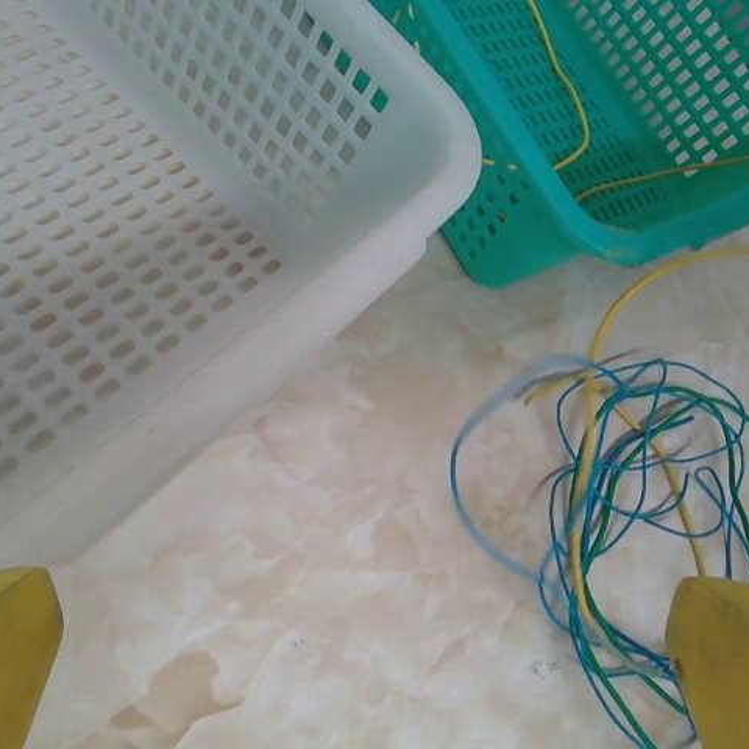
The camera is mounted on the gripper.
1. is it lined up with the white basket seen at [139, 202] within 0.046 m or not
no
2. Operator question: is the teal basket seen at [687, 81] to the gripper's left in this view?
no
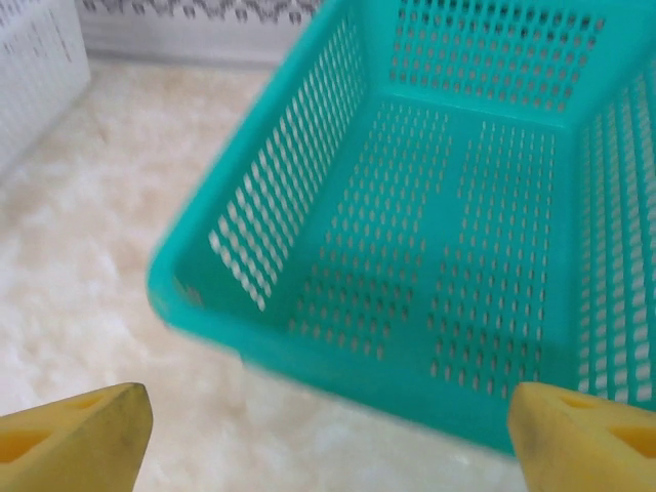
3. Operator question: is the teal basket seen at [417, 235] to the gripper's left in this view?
no
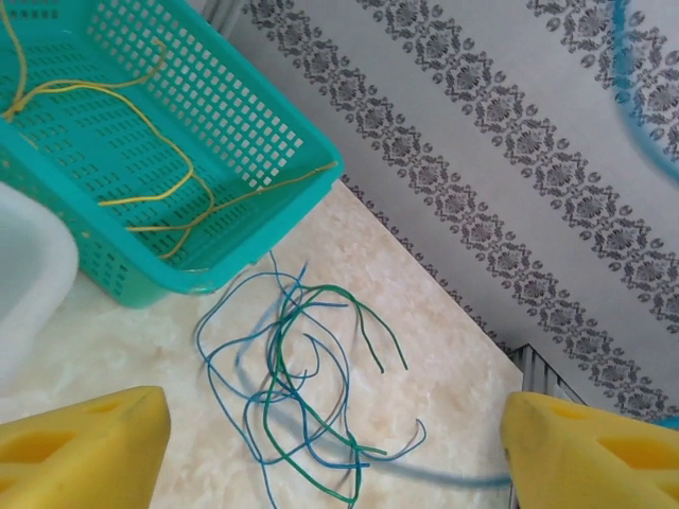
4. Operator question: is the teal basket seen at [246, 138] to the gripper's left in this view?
yes
